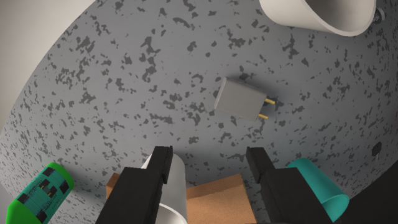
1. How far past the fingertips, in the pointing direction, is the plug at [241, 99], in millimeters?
Roughly 54 mm ahead of the tips.
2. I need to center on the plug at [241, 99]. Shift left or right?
right
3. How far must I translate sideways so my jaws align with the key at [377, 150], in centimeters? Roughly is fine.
Approximately 33 cm to the right.
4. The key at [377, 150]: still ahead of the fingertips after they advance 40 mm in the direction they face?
yes
